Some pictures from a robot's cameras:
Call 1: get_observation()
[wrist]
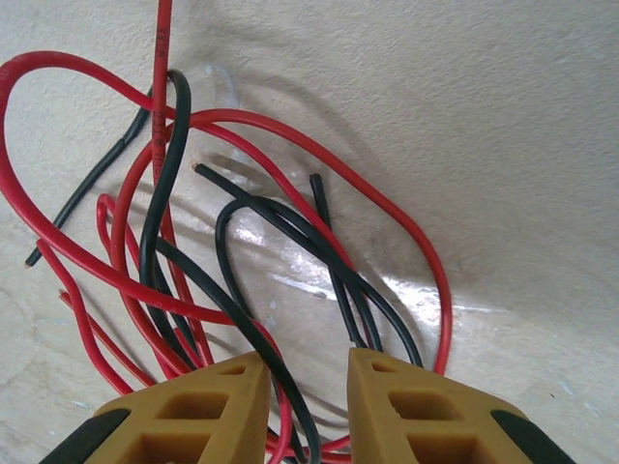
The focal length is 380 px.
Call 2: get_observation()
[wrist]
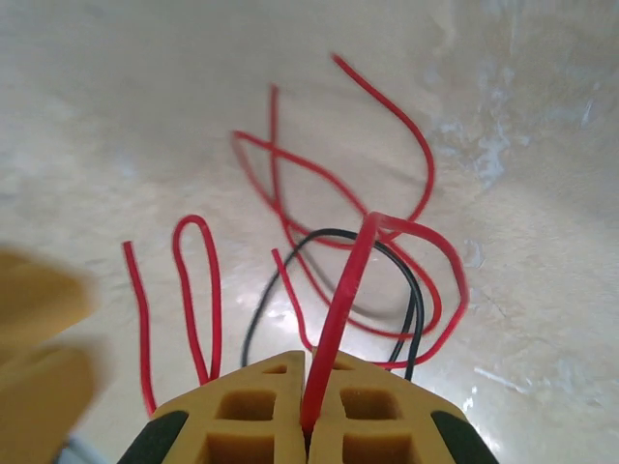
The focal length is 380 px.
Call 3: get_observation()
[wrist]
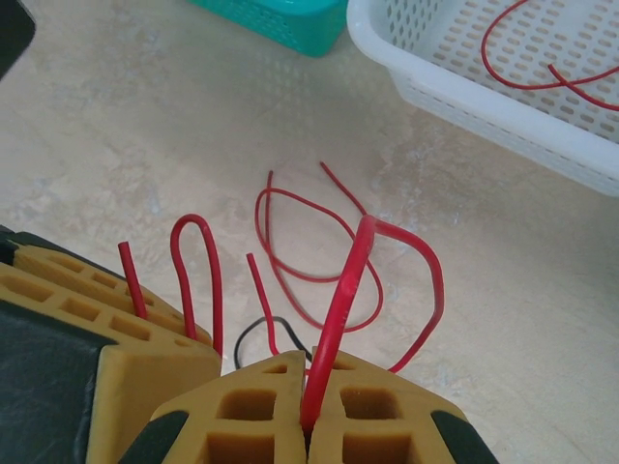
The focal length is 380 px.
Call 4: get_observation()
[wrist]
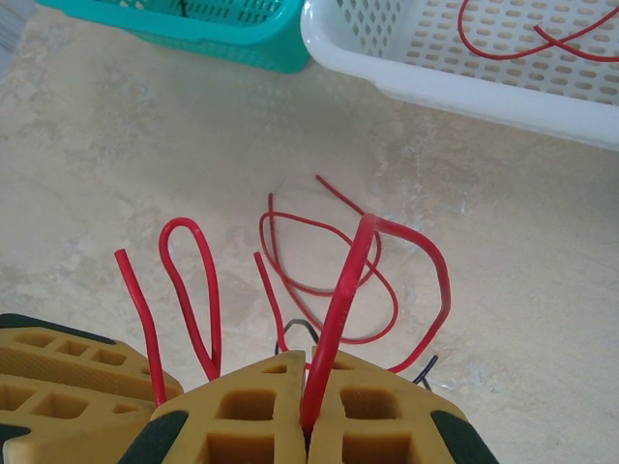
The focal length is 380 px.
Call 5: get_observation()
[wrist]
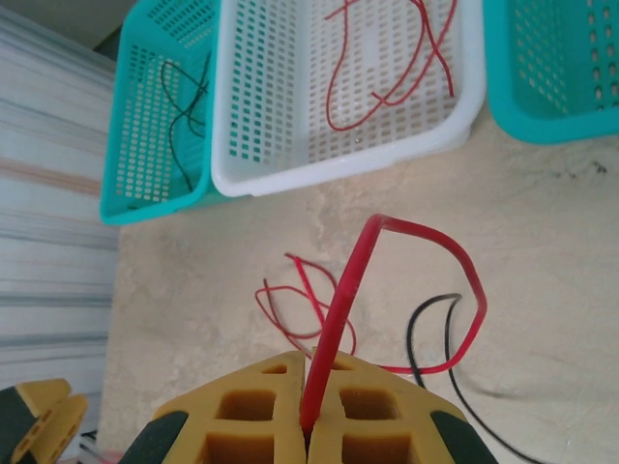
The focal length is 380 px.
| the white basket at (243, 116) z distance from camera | 41.2 centimetres |
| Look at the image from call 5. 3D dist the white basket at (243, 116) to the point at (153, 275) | 35.3 centimetres |
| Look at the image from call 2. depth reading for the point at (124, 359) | 27.3 centimetres |
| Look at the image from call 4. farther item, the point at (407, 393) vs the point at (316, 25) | the point at (316, 25) |
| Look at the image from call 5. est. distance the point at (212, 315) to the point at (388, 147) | 36.3 centimetres |
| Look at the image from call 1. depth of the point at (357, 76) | 9.9 centimetres |
